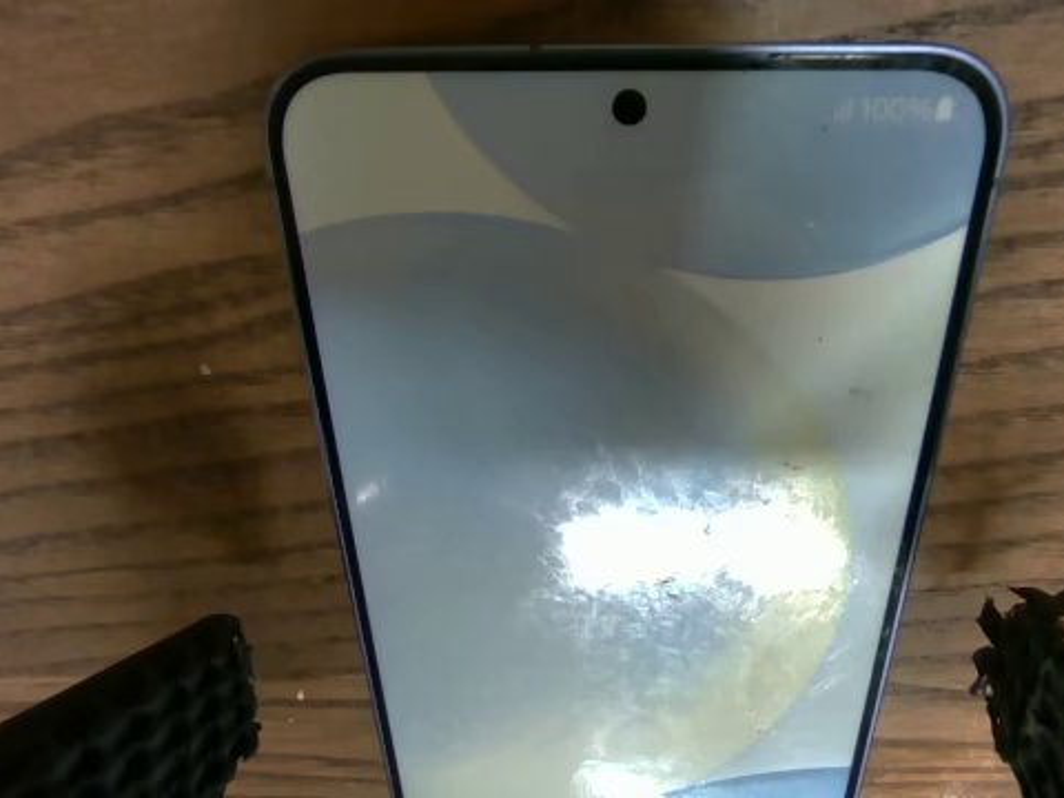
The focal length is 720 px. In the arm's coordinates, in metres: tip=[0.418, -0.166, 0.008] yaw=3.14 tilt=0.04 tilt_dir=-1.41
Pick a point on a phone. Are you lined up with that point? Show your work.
Phone: at (635, 446)
Spot straight below the gripper: (596, 627)
Error right in the picture: about 0.005 m
Error up in the picture: about 0.029 m
Picture right, in the arm's axes = (cos(yaw), sin(yaw)) = (cos(3.14), sin(3.14)) = (-1.000, 0.002)
Picture up, in the arm's axes = (-sin(yaw), cos(yaw)) = (-0.002, -1.000)
Move = error right * picture right + error up * picture up = 0.005 * (-1.000, 0.002) + 0.029 * (-0.002, -1.000) = (-0.005, -0.029) m
New position = tip + move = (0.418, -0.166) + (-0.005, -0.029) = (0.413, -0.195) m
Distance to move = sqrt((-0.005)^2 + (-0.029)^2) = 0.029 m
Lined up (within 0.02 m)? 0.029 >= 0.02, so no
